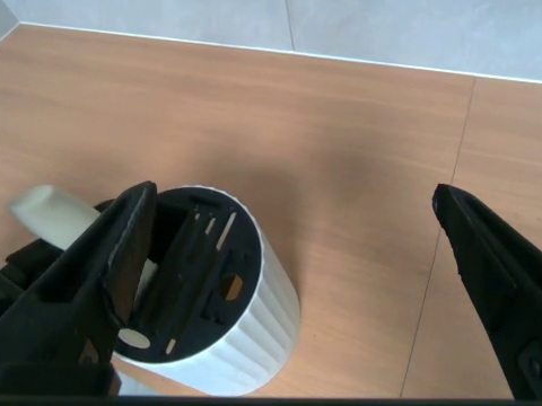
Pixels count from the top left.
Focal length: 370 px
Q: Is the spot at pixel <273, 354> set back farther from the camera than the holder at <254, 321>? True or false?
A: True
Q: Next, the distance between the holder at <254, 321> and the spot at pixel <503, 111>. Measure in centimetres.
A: 51.7 centimetres
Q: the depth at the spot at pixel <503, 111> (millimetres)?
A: 563 millimetres
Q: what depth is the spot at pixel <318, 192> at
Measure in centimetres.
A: 53.9 centimetres
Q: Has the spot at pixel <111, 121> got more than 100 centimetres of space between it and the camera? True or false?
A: False
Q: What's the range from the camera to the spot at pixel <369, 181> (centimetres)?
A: 53.4 centimetres
